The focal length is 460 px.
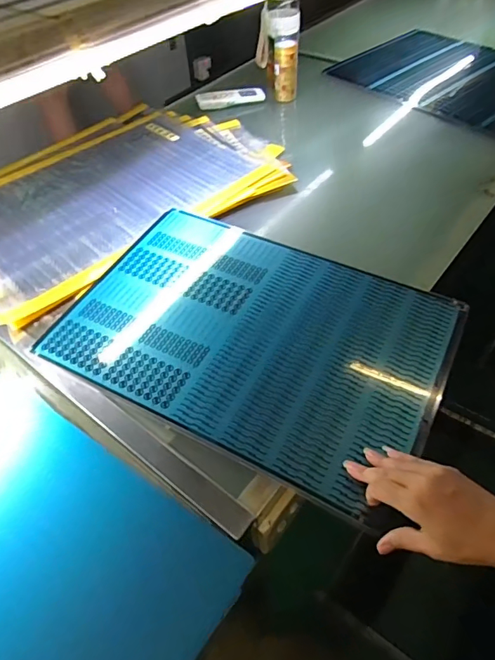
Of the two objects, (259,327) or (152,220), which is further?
(152,220)

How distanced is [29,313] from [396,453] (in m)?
0.54

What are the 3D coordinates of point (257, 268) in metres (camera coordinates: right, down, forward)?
(0.015, -0.095, 0.712)

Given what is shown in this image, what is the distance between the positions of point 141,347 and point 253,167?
0.45 metres

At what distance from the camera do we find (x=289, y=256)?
0.73m

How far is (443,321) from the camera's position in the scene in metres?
0.64

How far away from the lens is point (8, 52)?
54.3cm

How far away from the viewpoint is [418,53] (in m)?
1.24

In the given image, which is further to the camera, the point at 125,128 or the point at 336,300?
the point at 125,128

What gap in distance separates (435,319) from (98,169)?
27.62 inches

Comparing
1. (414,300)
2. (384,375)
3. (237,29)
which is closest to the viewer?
(384,375)

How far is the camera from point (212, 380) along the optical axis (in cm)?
58.8

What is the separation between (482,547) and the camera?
0.40 meters

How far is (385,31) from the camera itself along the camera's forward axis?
1.67 metres

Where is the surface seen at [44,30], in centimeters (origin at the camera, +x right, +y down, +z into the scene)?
(-25.1, -37.0, 56.4)

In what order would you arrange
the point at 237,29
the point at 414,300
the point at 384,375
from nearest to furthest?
the point at 384,375 → the point at 414,300 → the point at 237,29

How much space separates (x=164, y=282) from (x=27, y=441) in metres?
0.29

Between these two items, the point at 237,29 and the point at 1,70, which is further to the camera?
the point at 237,29

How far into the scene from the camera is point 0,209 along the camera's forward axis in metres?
0.85

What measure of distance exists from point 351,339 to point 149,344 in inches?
10.91

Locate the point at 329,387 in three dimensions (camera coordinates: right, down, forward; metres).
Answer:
(0.103, 0.073, 0.577)

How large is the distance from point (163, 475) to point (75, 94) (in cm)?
169.5

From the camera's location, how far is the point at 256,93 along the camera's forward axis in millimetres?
1066
